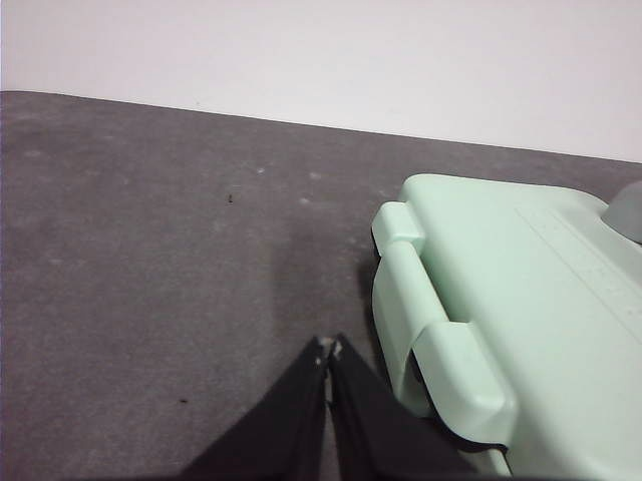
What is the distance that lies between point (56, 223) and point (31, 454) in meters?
0.215

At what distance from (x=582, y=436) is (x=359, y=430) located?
12.3 centimetres

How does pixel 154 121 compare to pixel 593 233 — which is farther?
pixel 154 121

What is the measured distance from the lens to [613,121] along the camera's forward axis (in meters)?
0.755

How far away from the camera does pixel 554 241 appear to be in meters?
0.282

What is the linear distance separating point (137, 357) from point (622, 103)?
0.807m

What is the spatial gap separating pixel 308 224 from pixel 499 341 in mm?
263

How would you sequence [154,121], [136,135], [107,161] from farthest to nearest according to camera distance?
1. [154,121]
2. [136,135]
3. [107,161]

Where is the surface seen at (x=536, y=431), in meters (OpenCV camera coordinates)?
(0.076, 0.070, 0.168)

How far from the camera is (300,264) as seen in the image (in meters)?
0.379

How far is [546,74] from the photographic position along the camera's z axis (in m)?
0.705

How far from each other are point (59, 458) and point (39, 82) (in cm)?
61.0

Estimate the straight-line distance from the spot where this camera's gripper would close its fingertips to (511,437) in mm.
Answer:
102

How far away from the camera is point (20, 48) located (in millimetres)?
620

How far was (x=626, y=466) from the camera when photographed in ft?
0.492

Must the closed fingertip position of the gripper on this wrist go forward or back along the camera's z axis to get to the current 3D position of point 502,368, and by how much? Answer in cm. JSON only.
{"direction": "forward", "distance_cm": 6.5}

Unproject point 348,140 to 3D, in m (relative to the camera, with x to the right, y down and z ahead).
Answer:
(0.029, -0.149, 0.673)

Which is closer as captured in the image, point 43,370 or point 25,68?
point 43,370

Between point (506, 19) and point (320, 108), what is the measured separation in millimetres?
294

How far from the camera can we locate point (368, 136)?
0.702 m

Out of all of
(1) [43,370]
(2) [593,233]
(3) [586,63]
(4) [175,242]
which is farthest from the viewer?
(3) [586,63]

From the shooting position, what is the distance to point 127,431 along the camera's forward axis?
231mm

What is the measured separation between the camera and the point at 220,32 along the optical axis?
24.95 inches

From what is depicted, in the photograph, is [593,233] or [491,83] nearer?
[593,233]

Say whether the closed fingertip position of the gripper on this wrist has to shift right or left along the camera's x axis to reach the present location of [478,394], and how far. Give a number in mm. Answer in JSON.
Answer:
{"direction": "right", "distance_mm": 58}

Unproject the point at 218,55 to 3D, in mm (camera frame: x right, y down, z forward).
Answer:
(-157, -264, 649)

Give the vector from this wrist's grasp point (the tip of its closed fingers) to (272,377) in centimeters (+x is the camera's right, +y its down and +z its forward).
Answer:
(-3.5, 5.2, 15.1)
